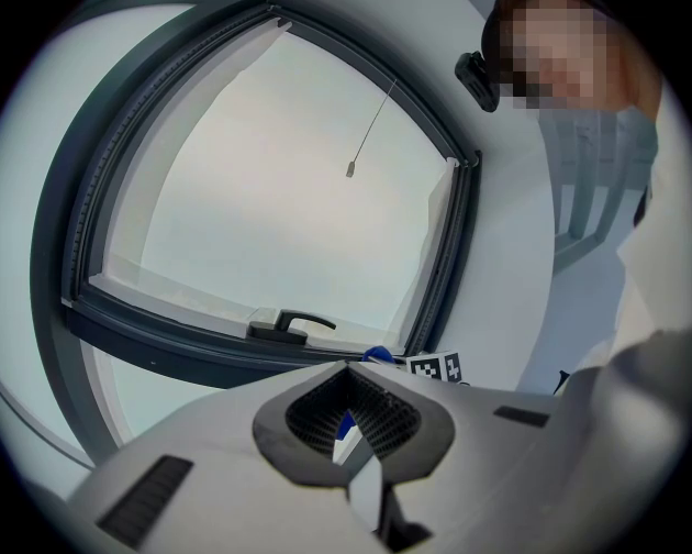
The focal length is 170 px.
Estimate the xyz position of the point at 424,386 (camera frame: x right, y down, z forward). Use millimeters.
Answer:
(40, 55, 70)

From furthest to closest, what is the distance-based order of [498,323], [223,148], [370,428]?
[498,323], [223,148], [370,428]

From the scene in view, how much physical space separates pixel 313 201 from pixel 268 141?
153 millimetres

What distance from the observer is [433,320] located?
455mm

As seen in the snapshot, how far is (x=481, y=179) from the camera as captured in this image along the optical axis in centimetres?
46.6

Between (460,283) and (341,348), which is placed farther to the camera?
(460,283)

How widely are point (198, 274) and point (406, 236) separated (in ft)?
1.64

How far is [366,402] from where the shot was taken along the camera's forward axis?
82 millimetres

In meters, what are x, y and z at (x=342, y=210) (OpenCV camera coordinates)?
(-0.008, -0.145, 0.347)

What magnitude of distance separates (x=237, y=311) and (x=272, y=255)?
12.9 cm

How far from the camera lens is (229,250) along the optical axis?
25.9 cm

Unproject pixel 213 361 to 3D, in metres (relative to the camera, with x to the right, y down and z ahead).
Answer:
(-0.207, 0.131, 0.201)

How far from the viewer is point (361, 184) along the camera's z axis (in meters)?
0.36

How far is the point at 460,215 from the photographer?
1.526 ft

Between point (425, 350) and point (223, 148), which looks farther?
point (425, 350)

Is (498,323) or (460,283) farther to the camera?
(460,283)

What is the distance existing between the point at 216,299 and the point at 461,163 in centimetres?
83.0

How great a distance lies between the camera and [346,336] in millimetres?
413

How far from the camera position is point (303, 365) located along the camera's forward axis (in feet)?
0.93

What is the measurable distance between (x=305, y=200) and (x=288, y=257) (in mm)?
119

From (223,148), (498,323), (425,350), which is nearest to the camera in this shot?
(223,148)

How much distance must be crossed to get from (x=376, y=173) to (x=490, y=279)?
16.98 inches

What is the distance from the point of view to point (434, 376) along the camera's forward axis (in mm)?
223
